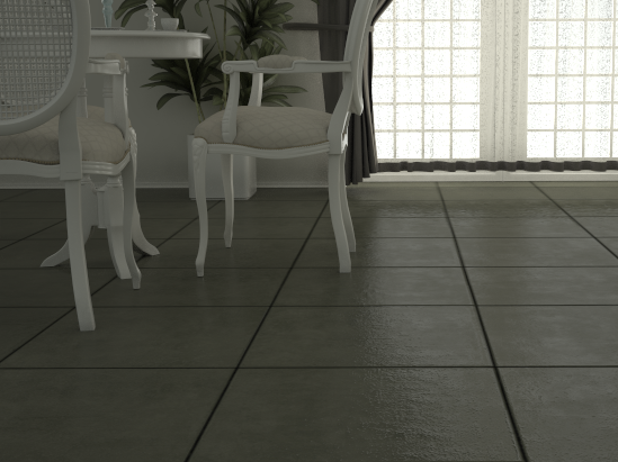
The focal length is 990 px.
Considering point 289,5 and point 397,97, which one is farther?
point 397,97

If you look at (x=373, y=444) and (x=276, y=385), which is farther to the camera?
(x=276, y=385)

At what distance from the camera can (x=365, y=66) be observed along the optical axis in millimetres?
5536

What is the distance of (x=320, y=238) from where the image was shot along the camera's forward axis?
13.7 ft

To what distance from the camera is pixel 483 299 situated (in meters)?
3.02

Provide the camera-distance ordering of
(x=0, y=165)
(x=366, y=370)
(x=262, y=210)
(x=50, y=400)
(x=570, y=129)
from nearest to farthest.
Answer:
(x=50, y=400)
(x=366, y=370)
(x=0, y=165)
(x=262, y=210)
(x=570, y=129)

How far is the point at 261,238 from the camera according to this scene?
4.19 metres

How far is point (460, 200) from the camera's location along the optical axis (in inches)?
208

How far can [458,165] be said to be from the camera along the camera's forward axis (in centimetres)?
588

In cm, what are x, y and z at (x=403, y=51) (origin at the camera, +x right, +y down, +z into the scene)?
(56, -106, 581)

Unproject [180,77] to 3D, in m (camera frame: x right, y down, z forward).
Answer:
(-0.71, -0.85, 5.55)

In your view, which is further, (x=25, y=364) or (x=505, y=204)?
(x=505, y=204)

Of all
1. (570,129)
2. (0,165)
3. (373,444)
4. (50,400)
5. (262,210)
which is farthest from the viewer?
(570,129)

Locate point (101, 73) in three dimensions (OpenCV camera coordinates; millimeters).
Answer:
(-553, -423, 2713)

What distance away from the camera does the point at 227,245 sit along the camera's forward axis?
399 centimetres

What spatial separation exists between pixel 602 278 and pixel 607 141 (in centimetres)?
262

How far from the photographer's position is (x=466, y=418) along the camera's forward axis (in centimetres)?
201

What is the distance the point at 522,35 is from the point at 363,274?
285 cm

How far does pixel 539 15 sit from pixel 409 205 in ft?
4.78

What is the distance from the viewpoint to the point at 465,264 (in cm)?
356

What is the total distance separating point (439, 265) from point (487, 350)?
1083 millimetres

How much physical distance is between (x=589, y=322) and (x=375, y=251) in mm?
1263

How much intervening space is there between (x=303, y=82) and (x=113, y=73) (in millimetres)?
3187
